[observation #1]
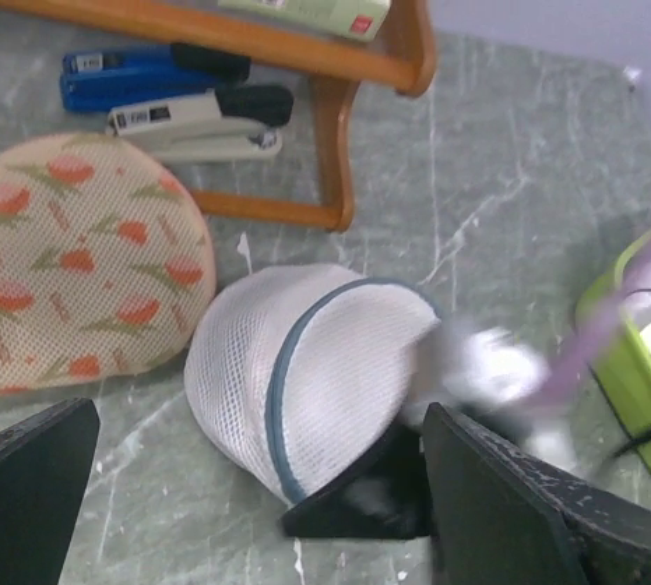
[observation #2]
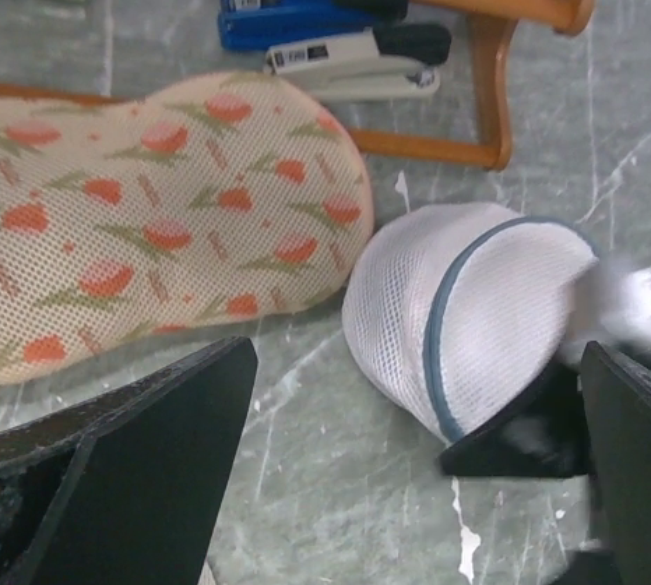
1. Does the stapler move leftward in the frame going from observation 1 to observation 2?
no
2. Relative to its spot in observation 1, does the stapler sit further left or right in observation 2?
right
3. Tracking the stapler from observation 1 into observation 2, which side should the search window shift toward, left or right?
right
